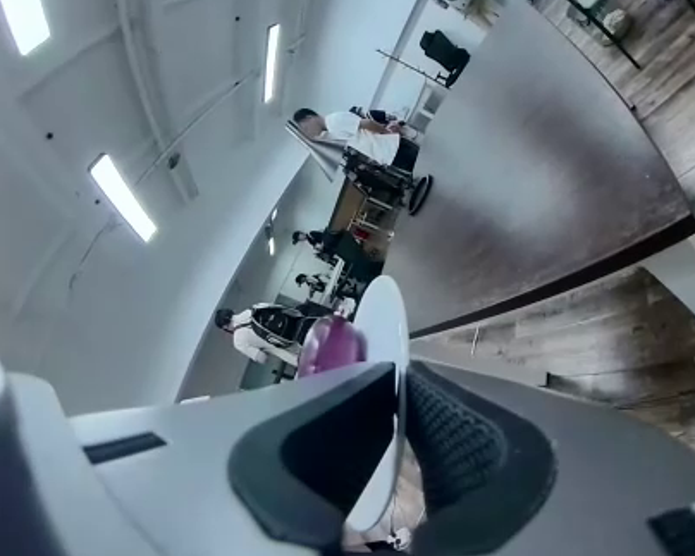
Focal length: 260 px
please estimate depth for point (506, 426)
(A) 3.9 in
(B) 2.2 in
(B) 2.2 in
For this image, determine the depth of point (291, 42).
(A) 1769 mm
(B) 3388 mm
(B) 3388 mm
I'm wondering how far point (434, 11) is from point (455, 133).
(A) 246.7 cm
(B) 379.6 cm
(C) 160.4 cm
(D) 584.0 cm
(B) 379.6 cm
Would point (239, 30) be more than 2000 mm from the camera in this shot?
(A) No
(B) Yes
(B) Yes
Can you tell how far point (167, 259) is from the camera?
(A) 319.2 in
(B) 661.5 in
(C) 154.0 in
(C) 154.0 in
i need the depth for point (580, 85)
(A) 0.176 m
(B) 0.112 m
(A) 0.176 m
